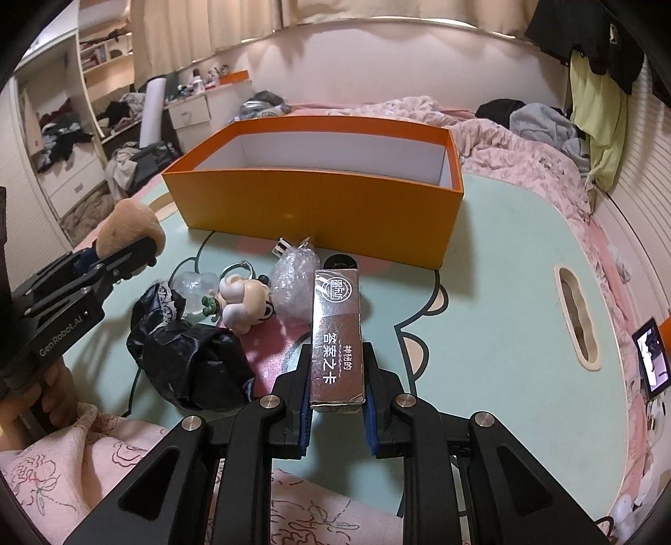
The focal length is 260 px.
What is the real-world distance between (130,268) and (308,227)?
13.2 cm

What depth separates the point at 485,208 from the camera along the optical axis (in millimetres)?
227

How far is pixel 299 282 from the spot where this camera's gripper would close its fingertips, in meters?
0.045

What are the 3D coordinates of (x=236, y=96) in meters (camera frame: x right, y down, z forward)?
(-0.617, -1.178, 1.203)

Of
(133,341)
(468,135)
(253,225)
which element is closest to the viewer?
(133,341)

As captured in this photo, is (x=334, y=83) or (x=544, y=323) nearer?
(x=544, y=323)

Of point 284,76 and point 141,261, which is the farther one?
point 284,76

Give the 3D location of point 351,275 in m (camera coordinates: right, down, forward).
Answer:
(0.007, -0.004, 0.108)

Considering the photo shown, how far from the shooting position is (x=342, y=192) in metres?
0.150

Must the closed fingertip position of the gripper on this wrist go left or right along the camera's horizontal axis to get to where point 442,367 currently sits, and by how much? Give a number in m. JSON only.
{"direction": "right", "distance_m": 0.061}

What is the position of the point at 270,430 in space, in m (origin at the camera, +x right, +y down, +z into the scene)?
(-0.020, 0.044, 0.068)

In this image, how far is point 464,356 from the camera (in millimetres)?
138

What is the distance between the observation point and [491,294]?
16.3 centimetres

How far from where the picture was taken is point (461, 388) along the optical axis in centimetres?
12.6

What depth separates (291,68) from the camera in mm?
1126

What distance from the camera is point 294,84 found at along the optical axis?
3.981 ft

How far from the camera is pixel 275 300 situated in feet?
0.447

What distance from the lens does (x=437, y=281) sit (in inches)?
6.86

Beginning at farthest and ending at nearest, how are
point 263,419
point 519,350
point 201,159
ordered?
point 201,159
point 519,350
point 263,419

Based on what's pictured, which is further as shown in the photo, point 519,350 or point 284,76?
point 284,76

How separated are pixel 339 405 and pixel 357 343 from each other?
0.024 metres

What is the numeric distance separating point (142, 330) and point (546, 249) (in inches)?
12.98

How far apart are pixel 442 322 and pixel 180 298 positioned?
0.529 ft

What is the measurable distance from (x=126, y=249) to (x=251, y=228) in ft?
0.343

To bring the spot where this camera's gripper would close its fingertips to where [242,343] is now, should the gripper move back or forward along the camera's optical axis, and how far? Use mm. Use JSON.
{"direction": "forward", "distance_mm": 23}

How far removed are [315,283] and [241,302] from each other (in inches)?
1.96

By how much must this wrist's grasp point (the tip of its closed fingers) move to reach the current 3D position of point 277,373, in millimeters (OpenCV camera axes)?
(-34, 14, 10)
